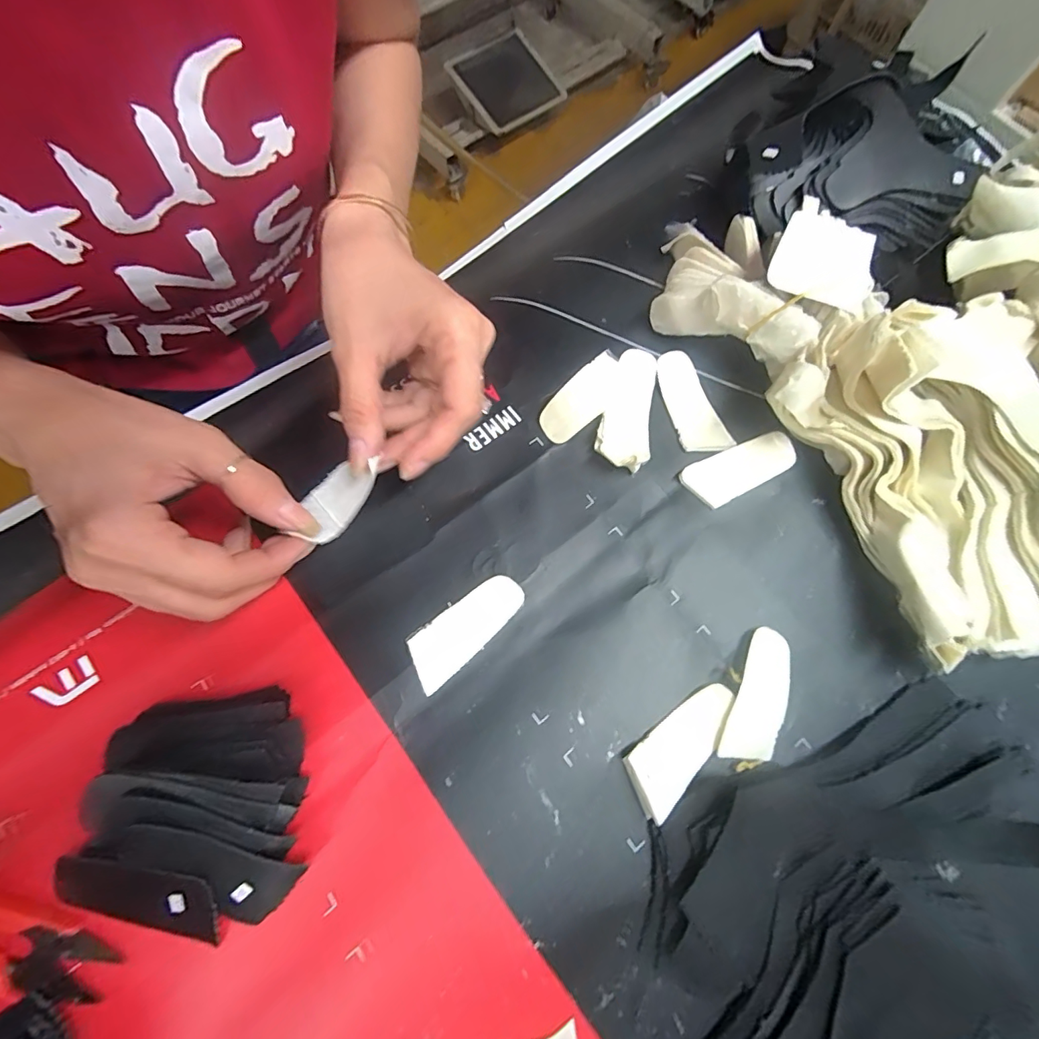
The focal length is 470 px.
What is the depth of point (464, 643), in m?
0.245
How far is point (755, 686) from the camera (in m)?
0.236
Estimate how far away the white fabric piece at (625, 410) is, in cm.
28.4
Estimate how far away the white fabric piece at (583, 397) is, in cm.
28.2
